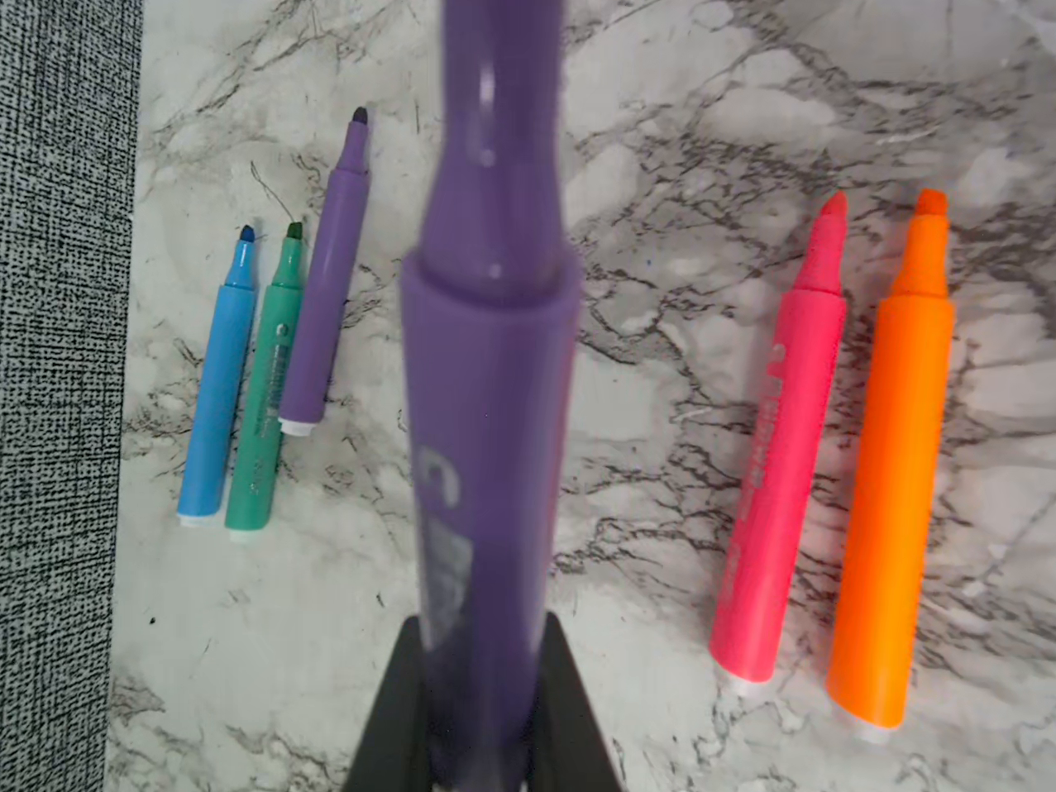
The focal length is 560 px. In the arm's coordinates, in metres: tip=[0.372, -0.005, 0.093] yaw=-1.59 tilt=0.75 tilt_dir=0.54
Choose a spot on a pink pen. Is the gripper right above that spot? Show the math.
Pink pen: at (777, 474)
Spot straight below the gripper: (599, 539)
Offset right in the picture ~ 0.050 m
Offset up in the picture ~ 0.021 m
Picture right, in the arm's axes = (cos(yaw), sin(yaw)) = (cos(-1.59), sin(-1.59)) = (-0.019, -1.000)
Picture up, in the arm's axes = (-sin(yaw), cos(yaw)) = (1.000, -0.019)
Move = offset right * picture right + offset up * picture up = 0.050 * (-0.019, -1.000) + 0.021 * (1.000, -0.019) = (0.020, -0.050) m
Goal = tip + move = (0.372, -0.005) + (0.020, -0.050) = (0.392, -0.055) m
Length of the move = sqrt(0.020**2 + (-0.050)**2) = 0.054 m
Lined up (within 0.02 m)? 0.054 >= 0.02, so no
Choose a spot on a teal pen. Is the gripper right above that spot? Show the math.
Teal pen: at (266, 387)
Spot straight below the gripper: (599, 539)
Offset right in the picture ~ -0.130 m
Offset up in the picture ~ 0.047 m
Picture right, in the arm's axes = (cos(yaw), sin(yaw)) = (cos(-1.59), sin(-1.59)) = (-0.019, -1.000)
Picture up, in the arm's axes = (-sin(yaw), cos(yaw)) = (1.000, -0.019)
Move = offset right * picture right + offset up * picture up = -0.130 * (-0.019, -1.000) + 0.047 * (1.000, -0.019) = (0.049, 0.129) m
Goal = tip + move = (0.372, -0.005) + (0.049, 0.129) = (0.421, 0.124) m
Length of the move = sqrt(0.049**2 + 0.129**2) = 0.138 m
Lined up (within 0.02 m)? 0.138 >= 0.02, so no
